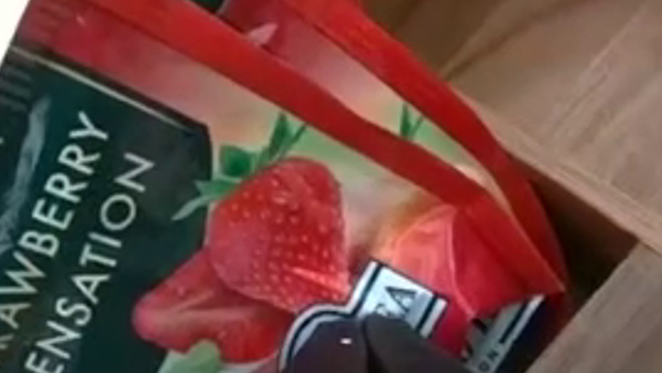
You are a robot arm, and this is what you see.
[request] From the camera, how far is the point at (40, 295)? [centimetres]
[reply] 9.6 cm.
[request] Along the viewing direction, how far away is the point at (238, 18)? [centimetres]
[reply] 10.1 cm.
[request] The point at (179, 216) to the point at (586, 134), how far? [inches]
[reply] 3.3 in.
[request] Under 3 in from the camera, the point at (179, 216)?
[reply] No.
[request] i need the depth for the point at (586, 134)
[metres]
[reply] 0.149 m.
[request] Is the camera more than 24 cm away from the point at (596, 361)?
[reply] No.
